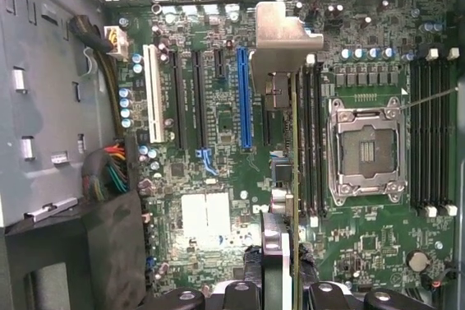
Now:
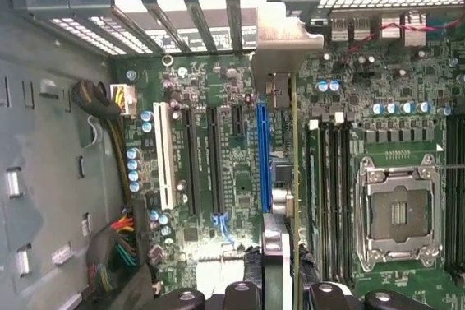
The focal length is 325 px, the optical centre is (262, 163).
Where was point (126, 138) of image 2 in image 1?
[119, 80]
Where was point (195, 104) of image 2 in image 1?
[181, 49]
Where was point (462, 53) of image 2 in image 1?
[423, 5]
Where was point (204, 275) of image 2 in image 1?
[190, 207]
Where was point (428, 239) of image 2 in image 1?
[394, 175]
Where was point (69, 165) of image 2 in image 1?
[67, 86]
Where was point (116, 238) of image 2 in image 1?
[108, 159]
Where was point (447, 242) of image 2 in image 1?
[412, 178]
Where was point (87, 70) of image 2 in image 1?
[84, 10]
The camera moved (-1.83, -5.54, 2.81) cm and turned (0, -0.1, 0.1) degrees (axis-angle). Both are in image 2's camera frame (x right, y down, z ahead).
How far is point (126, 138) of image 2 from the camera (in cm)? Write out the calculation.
Same point in image 1: (119, 80)
Lens distortion: small
With the camera's turn undone = (119, 80) rotated by (0, 0.1, -0.1) degrees = (120, 80)
Disparity in y = 80 − 138 = -58 px
Pixels from centre = 80 − 163 = -83 px
Depth = (focal length × move down − pixels from centre × move ahead) / disparity = (325 × (-5.54) − (-83) × 2.81) / (-58) = (-1800.5 − (-233.23)) / (-58) = -1567.27 / (-58) = 27.0 cm
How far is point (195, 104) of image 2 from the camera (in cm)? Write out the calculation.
Same point in image 1: (181, 49)
Lens distortion: small
With the camera's turn undone = (181, 49) rotated by (0, 0.1, -0.1) degrees = (181, 49)
Disparity in y = 49 − 104 = -55 px
Pixels from centre = 49 − 163 = -114 px
Depth = (focal length × move down − pixels from centre × move ahead) / disparity = (325 × (-5.54) − (-114) × 2.81) / (-55) = (-1800.5 − (-320.34)) / (-55) = -1480.16 / (-55) = 26.9 cm
